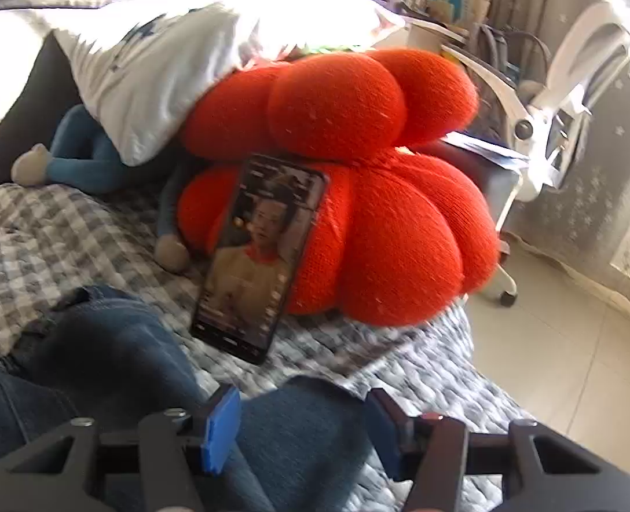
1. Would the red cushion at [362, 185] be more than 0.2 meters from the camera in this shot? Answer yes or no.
Yes
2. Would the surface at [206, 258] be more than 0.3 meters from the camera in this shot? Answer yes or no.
Yes
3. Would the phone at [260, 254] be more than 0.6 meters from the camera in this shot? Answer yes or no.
No
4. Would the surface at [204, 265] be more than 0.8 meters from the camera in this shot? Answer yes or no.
No
